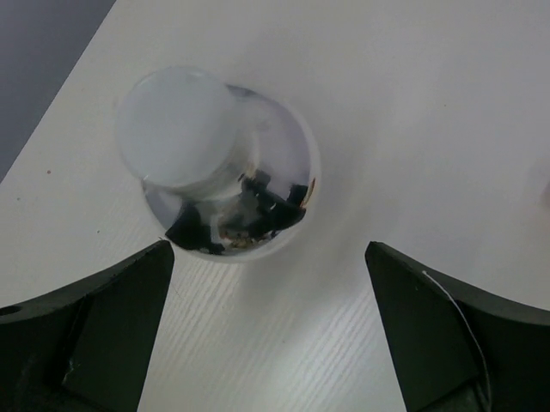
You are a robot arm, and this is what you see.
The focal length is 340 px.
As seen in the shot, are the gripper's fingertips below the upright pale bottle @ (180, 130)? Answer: yes
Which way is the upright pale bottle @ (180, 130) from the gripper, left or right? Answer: left
